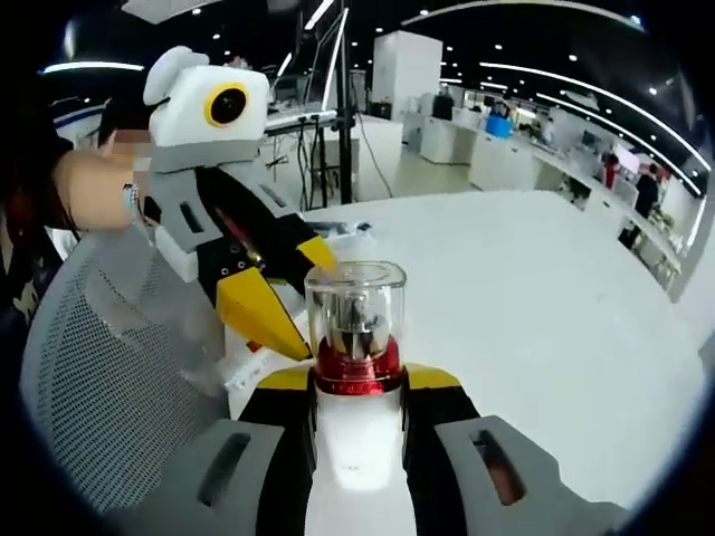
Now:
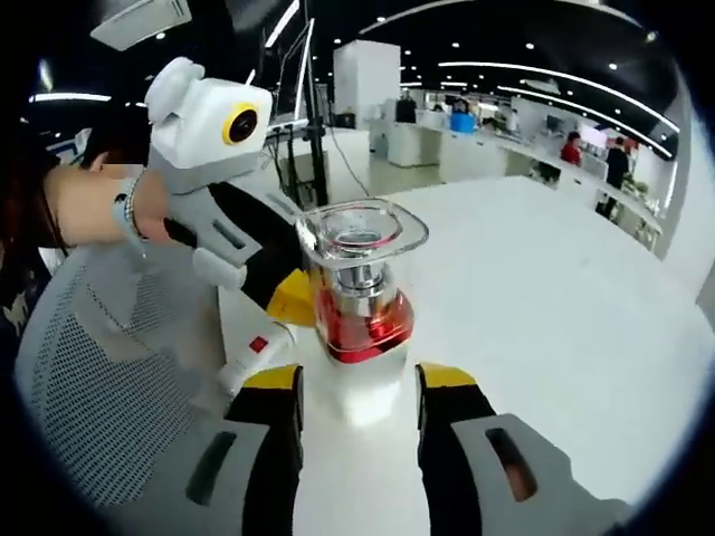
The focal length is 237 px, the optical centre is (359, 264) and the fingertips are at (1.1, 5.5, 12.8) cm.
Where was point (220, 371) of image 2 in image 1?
[218, 363]
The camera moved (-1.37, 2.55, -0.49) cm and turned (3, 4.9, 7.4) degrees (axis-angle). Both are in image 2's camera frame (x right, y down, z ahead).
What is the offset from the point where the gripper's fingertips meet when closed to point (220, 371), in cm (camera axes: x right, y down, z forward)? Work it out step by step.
Match in image 1: (218, 363)
Lens distortion: too large to triangulate
Estimated depth ≈ 17.0 cm
Right of the camera ≈ -12.5 cm
Down from the camera ≈ 9.7 cm
From the fingertips = (right, down, depth) - fingertips = (-12.5, 9.7, 17.0) - (1.1, 5.5, 12.8) = (-13.6, 4.2, 4.2) cm
If I closed now, would that point be between the fingertips? no
